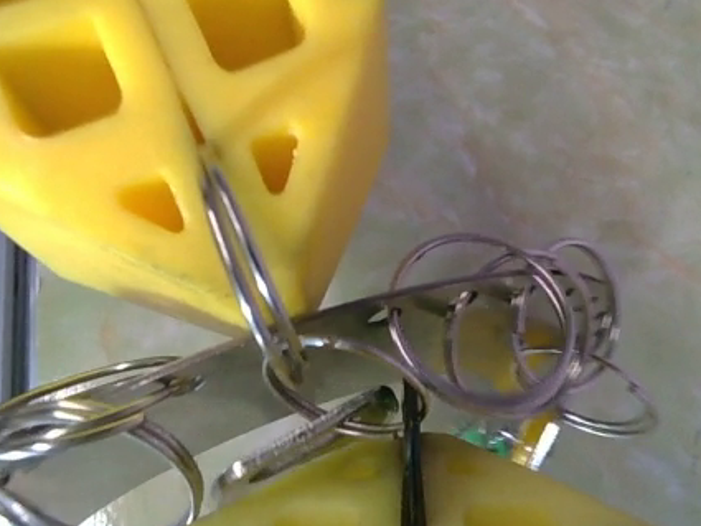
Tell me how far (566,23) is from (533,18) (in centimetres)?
1.9

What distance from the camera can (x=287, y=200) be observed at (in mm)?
64

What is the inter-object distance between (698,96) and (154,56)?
0.34m

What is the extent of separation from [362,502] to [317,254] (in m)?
0.03

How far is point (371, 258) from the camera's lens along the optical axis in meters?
0.27

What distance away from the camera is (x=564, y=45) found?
1.128 ft

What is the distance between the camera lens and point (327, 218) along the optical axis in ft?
0.23

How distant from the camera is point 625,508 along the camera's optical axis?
0.22 meters

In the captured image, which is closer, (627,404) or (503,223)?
(627,404)

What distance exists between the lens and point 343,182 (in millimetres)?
71

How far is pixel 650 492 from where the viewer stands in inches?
8.67

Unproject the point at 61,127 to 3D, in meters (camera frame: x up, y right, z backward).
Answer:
(0.014, -0.030, -0.067)

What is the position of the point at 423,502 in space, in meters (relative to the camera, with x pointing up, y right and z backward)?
(-0.026, 0.008, -0.071)

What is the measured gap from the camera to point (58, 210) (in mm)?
60

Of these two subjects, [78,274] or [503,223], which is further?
[503,223]

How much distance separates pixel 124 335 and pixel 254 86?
21.0 cm

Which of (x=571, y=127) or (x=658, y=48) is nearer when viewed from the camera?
(x=571, y=127)
